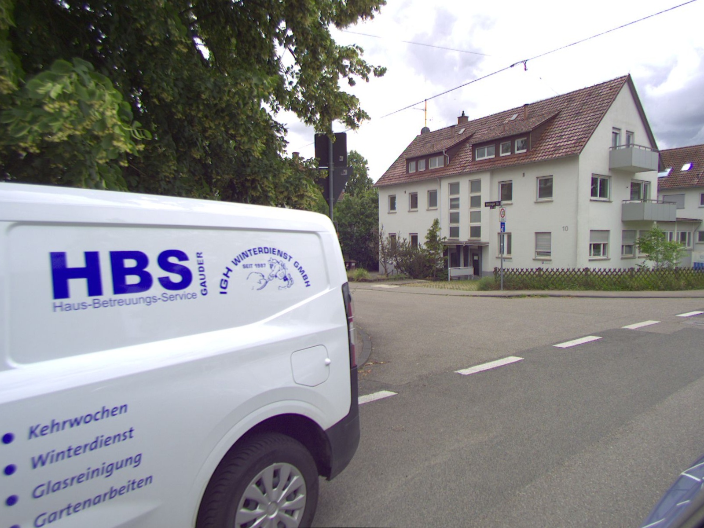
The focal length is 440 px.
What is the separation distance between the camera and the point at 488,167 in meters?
26.5

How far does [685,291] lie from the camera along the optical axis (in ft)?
53.9

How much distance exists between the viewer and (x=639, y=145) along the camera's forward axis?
25.7 metres

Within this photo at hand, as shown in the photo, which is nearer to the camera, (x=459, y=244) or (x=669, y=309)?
(x=669, y=309)

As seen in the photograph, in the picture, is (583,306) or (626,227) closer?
(583,306)

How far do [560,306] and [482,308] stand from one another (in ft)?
7.18

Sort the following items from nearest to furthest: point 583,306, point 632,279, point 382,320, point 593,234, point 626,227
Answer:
1. point 382,320
2. point 583,306
3. point 632,279
4. point 593,234
5. point 626,227

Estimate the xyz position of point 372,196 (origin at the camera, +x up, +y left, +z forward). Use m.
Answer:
(6.19, -1.97, 41.89)

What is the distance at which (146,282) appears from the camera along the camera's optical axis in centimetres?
180

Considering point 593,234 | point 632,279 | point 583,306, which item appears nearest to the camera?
point 583,306

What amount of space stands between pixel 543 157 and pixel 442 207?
8.04 metres

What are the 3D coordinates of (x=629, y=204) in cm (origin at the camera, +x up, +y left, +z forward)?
(324, -1568, 2487)

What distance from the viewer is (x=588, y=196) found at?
22957 millimetres

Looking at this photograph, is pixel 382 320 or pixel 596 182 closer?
pixel 382 320

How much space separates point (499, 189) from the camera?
26.7 meters

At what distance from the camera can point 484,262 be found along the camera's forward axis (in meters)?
27.5

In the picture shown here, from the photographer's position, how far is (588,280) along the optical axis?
17.6 m

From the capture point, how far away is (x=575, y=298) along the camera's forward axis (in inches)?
593

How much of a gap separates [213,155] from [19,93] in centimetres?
271

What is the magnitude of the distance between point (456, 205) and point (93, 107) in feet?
94.0

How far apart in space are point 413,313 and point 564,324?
3.89 metres

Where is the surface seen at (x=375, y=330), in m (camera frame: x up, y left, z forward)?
(-1.45, -0.53, 9.89)

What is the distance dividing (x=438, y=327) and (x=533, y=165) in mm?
18111
